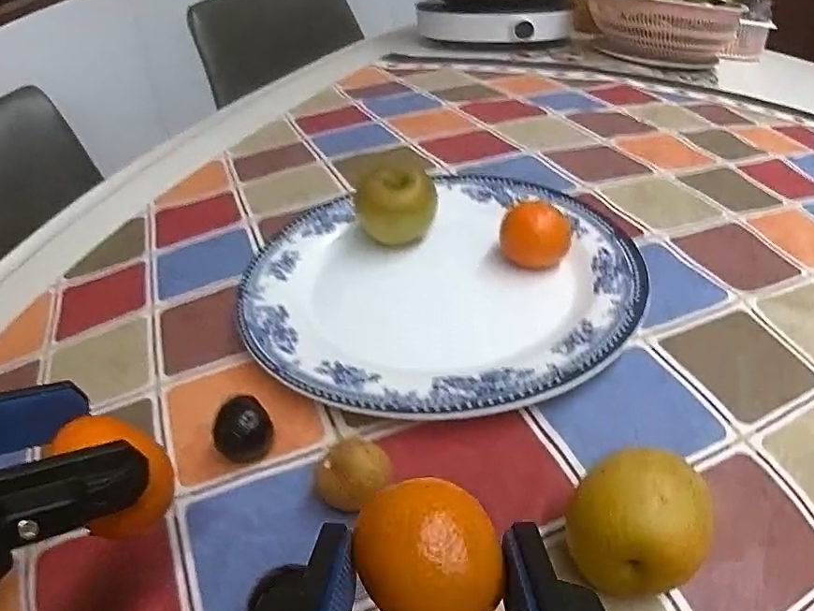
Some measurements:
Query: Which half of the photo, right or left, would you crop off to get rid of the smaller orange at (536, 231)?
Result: Right
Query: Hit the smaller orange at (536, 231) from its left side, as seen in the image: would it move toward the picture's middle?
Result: No
